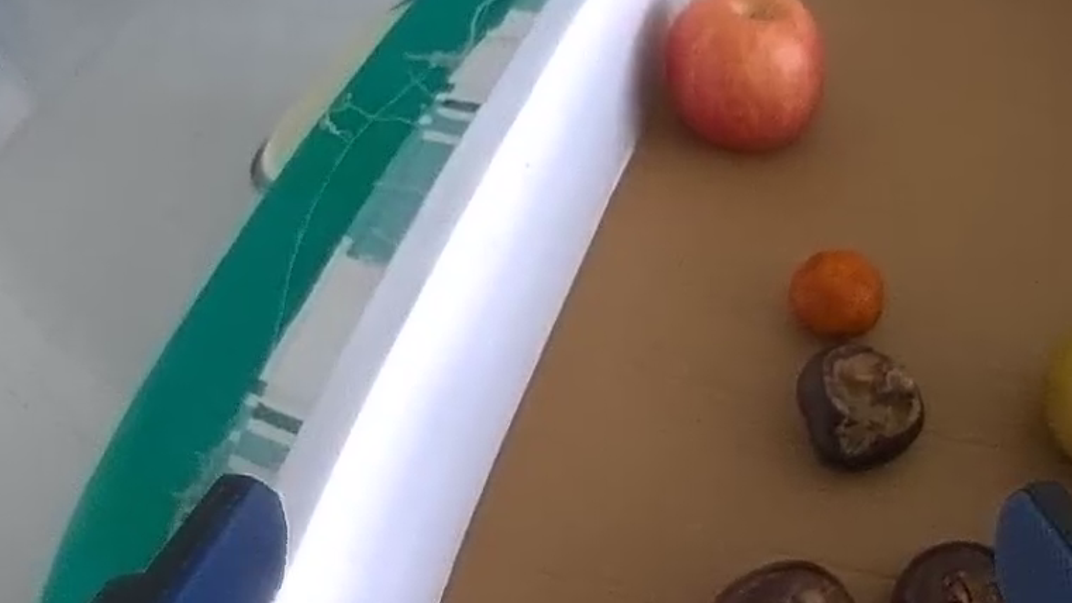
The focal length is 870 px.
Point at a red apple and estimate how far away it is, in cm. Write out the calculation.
Pixel: (743, 57)
Endpoints: (665, 67), (823, 67)
Size in pixels = 823 - 665 = 158 px
True size ≈ 6.2 cm
Distance from the camera = focal length · true size / size in pixels = 870 · 6.2 / 158 = 34.1 cm
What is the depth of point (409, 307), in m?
0.209
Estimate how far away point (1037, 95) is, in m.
0.361
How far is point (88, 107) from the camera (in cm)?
144.4
